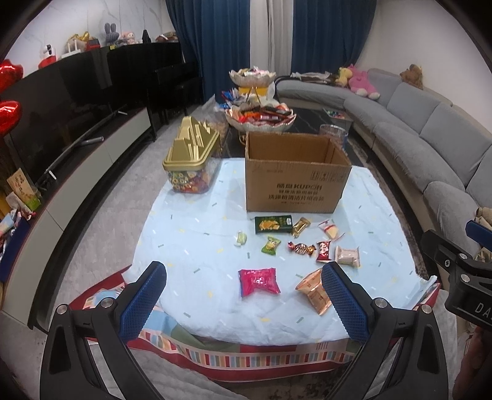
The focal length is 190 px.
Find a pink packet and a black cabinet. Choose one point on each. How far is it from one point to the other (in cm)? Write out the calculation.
Pink packet: pixel (259, 282), depth: about 32.3 cm
Black cabinet: pixel (146, 64), depth: about 138.7 cm
Offset across the image: about 200.9 cm
Depth offset = 138.7 - 32.3 = 106.4 cm
Straight-line distance = sqrt(offset across the image^2 + depth offset^2) = sqrt(200.9^2 + 106.4^2) = 227.3 cm
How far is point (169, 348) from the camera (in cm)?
23.5
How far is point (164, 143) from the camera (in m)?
1.671
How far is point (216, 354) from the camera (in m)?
0.309
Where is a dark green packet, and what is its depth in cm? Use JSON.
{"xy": [272, 223], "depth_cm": 42.9}
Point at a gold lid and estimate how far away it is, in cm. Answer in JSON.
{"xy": [190, 160], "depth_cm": 45.6}
